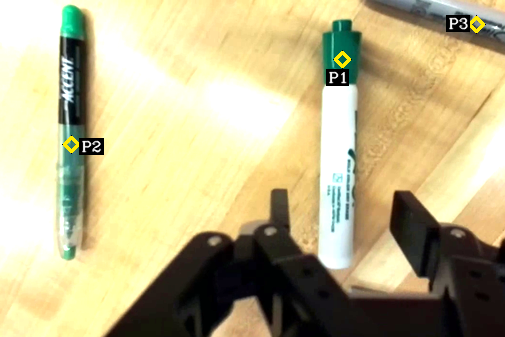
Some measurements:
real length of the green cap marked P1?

2.8 cm

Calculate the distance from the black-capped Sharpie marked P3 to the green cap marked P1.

6.5 cm

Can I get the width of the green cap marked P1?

1.7 cm

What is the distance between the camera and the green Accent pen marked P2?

18.6 cm

